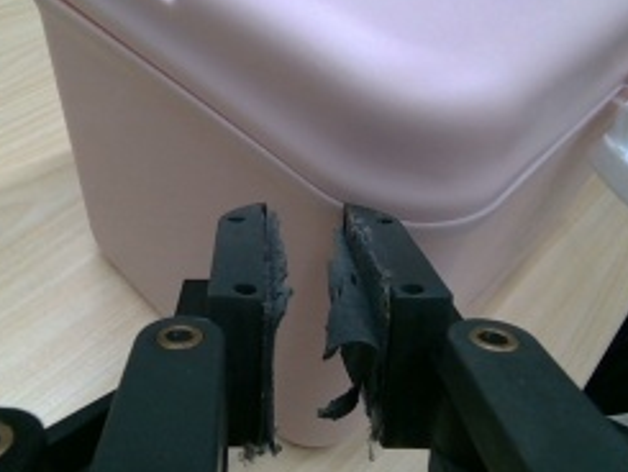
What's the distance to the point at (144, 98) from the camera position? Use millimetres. Depth: 138 millimetres.
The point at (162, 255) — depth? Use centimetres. Depth: 19 centimetres.
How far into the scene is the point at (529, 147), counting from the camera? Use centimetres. Estimated at 12 centimetres.
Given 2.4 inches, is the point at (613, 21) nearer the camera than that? no
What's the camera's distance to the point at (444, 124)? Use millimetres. It's about 102 millimetres away.
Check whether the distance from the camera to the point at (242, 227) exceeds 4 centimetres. yes
